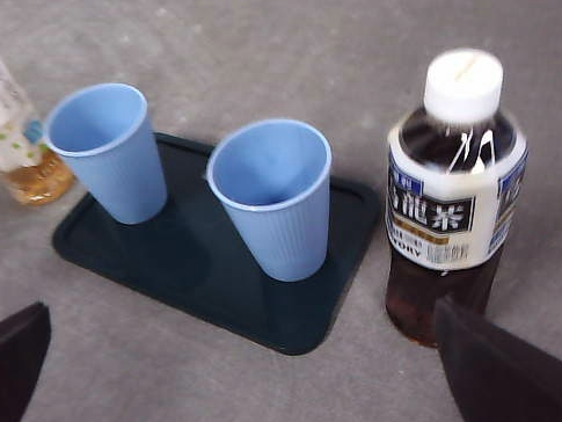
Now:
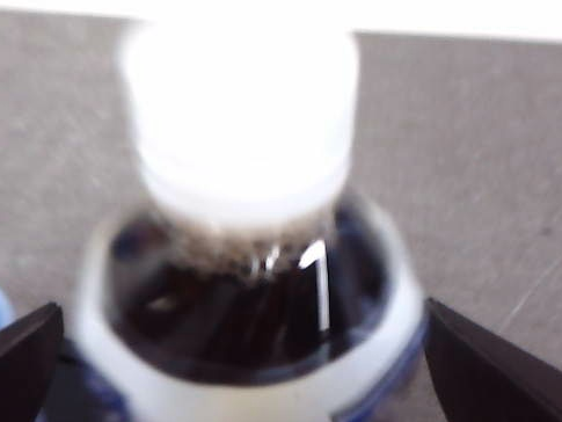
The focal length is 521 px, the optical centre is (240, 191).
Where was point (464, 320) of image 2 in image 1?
on the gripper
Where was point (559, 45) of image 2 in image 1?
out of view
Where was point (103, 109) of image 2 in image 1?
[335, 27]
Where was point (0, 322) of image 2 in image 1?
[329, 157]
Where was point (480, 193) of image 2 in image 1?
out of view
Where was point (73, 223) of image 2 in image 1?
[320, 112]
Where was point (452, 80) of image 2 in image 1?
out of view
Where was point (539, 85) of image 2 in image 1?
out of view
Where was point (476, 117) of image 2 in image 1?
out of view
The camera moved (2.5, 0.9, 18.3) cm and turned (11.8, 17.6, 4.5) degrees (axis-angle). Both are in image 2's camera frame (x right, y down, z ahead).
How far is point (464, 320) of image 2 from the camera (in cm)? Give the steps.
Same point in image 1: it moves with the camera, so can't triangulate
Estimated depth ~ 10.9 cm
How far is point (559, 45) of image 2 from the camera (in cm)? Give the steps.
Same point in image 1: out of view, so can't triangulate
Estimated depth ~ 51.7 cm
